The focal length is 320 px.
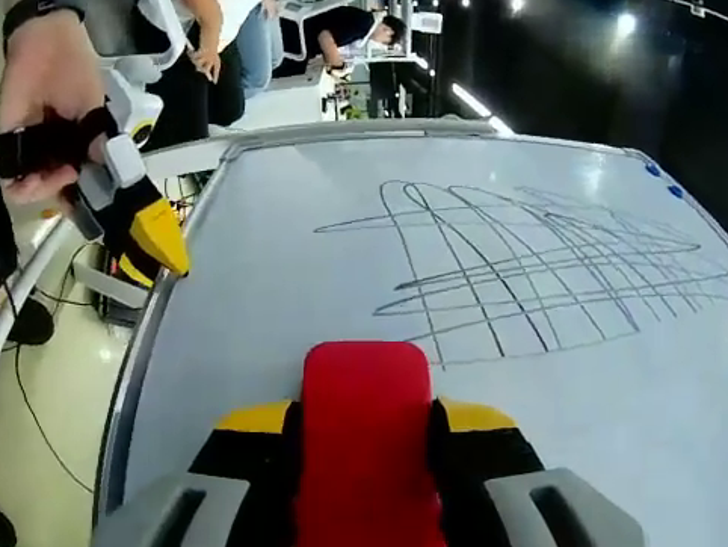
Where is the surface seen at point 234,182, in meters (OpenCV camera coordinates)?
(-0.118, -0.083, 0.267)

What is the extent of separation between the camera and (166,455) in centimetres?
10.8

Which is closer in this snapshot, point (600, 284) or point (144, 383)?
point (144, 383)

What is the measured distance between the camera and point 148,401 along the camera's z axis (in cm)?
12.5

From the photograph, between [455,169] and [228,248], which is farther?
[455,169]

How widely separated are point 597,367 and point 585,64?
2965 millimetres

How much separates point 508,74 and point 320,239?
3722 millimetres

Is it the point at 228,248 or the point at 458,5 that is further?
the point at 458,5

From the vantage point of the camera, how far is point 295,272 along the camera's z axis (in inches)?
7.33

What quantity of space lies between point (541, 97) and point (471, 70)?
1427 millimetres

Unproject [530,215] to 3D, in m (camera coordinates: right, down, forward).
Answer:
(0.129, -0.044, 0.221)

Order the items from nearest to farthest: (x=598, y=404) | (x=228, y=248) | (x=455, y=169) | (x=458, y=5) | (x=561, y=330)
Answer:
1. (x=598, y=404)
2. (x=561, y=330)
3. (x=228, y=248)
4. (x=455, y=169)
5. (x=458, y=5)

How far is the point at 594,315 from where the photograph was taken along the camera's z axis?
15.4 centimetres

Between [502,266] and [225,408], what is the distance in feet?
0.56

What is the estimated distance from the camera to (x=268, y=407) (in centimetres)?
9.9

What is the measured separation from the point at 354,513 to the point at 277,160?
11.53 inches

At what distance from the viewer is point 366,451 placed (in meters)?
0.10

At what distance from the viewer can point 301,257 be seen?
195 mm

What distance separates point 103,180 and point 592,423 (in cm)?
30.0

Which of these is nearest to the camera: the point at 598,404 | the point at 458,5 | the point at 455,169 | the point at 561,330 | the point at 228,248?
the point at 598,404

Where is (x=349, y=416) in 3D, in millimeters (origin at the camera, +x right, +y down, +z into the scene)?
(-5, 53, 109)

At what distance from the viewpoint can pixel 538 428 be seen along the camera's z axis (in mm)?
116

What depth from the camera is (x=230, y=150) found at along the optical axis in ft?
1.01
